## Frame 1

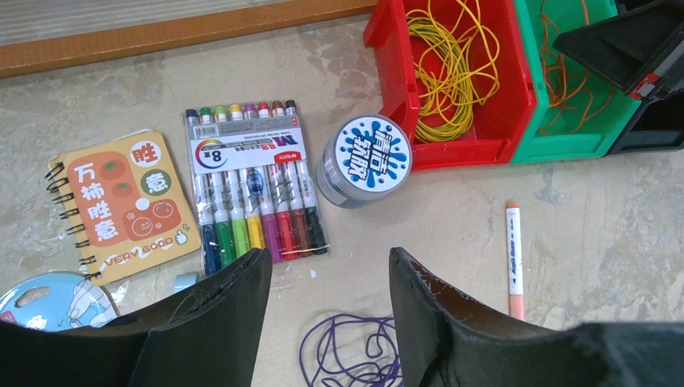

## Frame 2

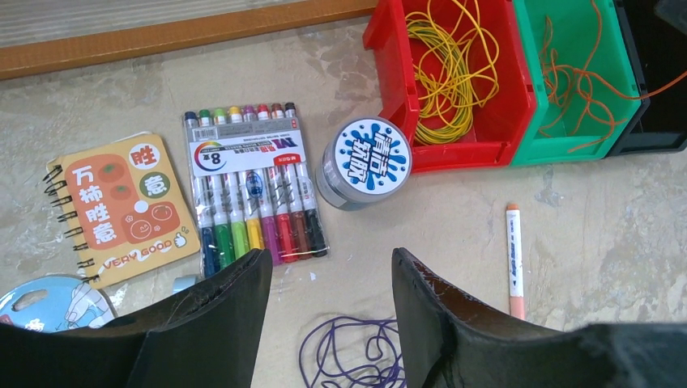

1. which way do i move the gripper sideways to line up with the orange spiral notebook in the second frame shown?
Left
